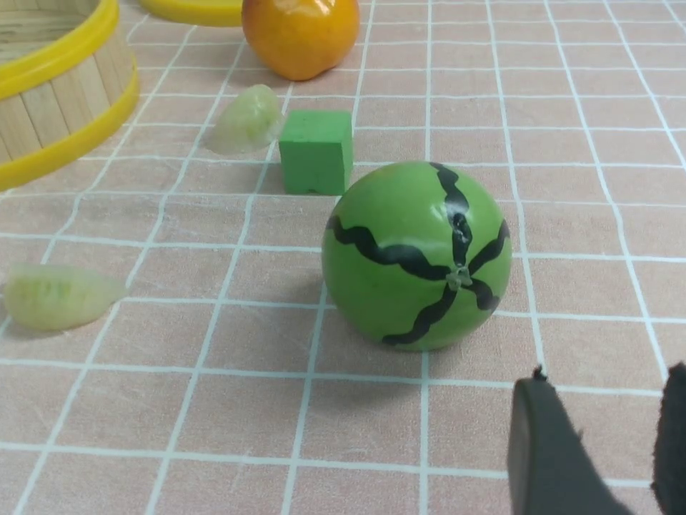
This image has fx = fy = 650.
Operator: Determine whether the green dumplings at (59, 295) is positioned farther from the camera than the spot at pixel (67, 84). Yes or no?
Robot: no
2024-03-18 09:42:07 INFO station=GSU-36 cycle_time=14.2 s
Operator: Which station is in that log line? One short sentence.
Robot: The station is GSU-36.
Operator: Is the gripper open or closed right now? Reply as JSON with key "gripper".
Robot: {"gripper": "open"}
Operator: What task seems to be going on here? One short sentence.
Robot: The robot seems to be picking up or sorting toy food and a block on a checked cloth.
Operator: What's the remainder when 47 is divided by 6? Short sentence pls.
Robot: The remainder is 5.
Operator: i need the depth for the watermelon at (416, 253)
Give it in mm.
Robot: 231
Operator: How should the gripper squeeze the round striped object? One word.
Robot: Gently
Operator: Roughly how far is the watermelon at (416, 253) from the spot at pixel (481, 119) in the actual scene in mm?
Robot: 219
